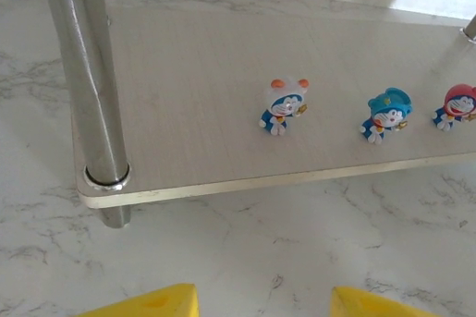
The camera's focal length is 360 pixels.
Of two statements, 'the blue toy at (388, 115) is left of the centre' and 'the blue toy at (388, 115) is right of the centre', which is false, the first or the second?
the first

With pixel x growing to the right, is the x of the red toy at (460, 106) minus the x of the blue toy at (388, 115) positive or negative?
positive

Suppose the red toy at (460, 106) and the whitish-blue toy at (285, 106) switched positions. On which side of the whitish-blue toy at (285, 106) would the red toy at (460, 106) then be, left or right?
left

